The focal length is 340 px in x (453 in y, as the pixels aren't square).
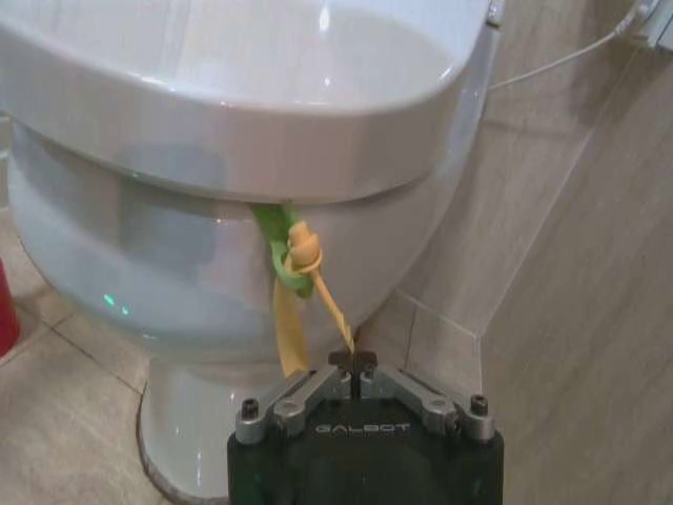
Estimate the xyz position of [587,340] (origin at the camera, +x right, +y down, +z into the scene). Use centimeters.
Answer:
(32.9, 8.0, 44.8)

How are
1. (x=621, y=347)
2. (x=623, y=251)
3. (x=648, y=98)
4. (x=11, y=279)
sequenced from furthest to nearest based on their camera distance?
(x=11, y=279)
(x=648, y=98)
(x=623, y=251)
(x=621, y=347)

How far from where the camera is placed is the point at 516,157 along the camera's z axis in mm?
693

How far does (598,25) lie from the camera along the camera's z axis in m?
0.63

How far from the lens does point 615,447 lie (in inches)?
13.69

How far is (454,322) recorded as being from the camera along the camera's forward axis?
2.644ft

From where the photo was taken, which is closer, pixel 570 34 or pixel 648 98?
pixel 648 98

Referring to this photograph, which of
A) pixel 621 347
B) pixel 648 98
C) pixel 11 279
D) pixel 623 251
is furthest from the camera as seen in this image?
pixel 11 279

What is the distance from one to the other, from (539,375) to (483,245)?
282 mm

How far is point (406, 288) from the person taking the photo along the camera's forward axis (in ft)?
2.80

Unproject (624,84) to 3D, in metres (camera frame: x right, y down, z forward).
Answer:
(0.511, -0.238, 0.604)

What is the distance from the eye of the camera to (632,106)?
553 millimetres

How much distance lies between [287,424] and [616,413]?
0.40 m

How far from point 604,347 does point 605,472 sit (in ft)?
0.39

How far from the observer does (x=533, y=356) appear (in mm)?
559

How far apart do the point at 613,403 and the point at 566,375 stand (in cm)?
9.3

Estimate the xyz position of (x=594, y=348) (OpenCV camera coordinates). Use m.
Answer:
(0.326, 0.085, 0.430)

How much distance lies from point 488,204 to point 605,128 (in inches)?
8.69

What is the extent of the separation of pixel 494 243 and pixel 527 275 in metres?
0.09

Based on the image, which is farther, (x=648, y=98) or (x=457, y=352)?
(x=457, y=352)

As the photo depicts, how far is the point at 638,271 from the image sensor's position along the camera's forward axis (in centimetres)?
40.8

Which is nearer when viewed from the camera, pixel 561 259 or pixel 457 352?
pixel 561 259

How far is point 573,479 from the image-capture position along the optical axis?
0.38m
